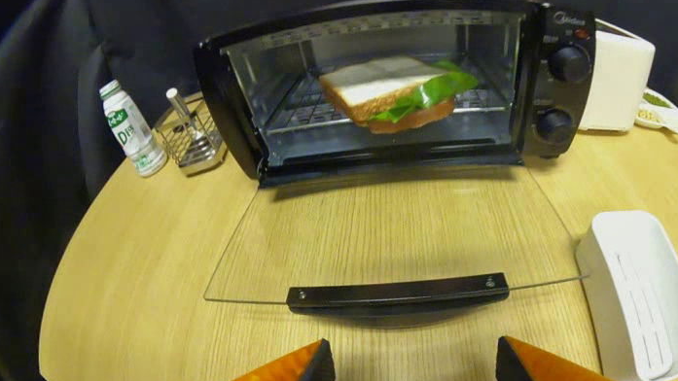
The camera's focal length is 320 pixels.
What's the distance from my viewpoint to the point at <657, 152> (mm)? 248 millimeters.
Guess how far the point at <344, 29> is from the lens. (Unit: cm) 22 centimeters.
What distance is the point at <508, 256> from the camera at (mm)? 211 millimeters.
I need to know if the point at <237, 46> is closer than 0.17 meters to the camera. No.
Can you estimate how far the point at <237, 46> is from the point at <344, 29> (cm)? 9 centimeters.
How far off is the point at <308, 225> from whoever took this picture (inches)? 11 inches.
